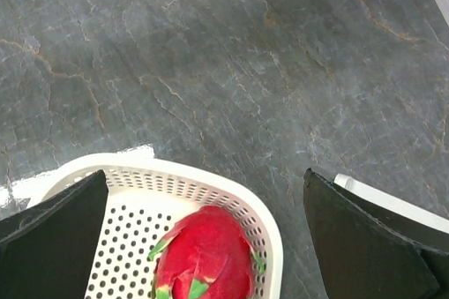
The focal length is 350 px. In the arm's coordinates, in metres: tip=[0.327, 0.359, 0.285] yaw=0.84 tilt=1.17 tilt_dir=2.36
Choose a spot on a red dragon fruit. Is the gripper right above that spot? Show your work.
Red dragon fruit: at (204, 278)
Spot straight below the gripper: (183, 215)
Offset right in the picture ≈ 0.016 m
Offset up in the picture ≈ -0.055 m
Picture right, in the arm's axes = (cos(yaw), sin(yaw)) = (cos(0.84), sin(0.84)) = (0.667, 0.745)
Picture up, in the arm's axes = (-sin(yaw), cos(yaw)) = (-0.745, 0.667)
Move = offset right * picture right + offset up * picture up = 0.016 * (0.667, 0.745) + (-0.055) * (-0.745, 0.667) = (0.052, -0.025) m
New position = tip + move = (0.327, 0.359) + (0.052, -0.025) = (0.379, 0.334) m
Distance to move = sqrt(0.052^2 + (-0.025)^2) = 0.058 m
Lined up (within 0.02 m)? 0.058 >= 0.02, so no
